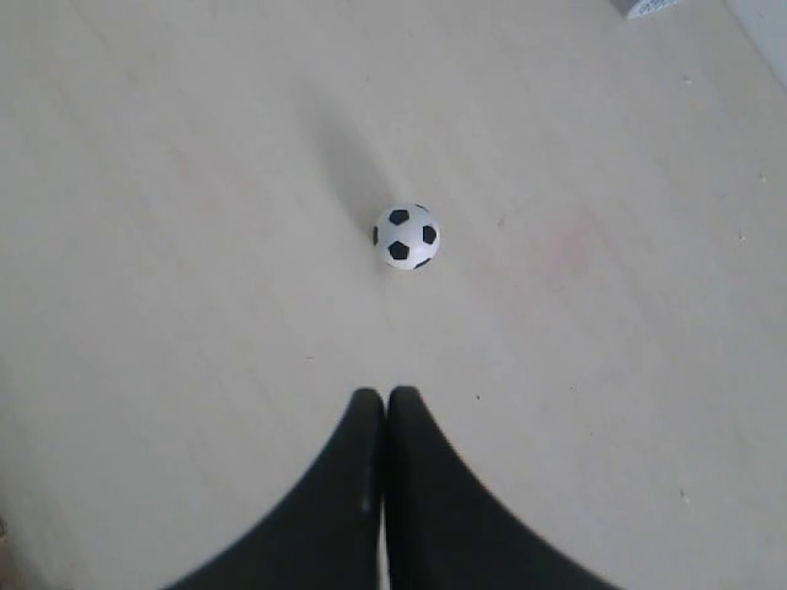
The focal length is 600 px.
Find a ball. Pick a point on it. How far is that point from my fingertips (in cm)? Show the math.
Where the fingertips would meet: at (389, 432), depth ~ 12.0 cm
Ball: at (406, 237), depth ~ 30.5 cm
Ahead = object depth - fingertip depth = 30.5 - 12.0 = 18.5 cm
Right of the fingertips ~ 0.8 cm
Down from the fingertips ~ -4.9 cm
Straight-line distance = sqrt(ahead**2 + right**2 + down**2) = sqrt(18.5**2 + 0.8**2 + (-4.9)**2) = 19.2 cm
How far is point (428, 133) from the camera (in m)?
0.37
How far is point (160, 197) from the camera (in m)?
0.30
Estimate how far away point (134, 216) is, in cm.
29.5
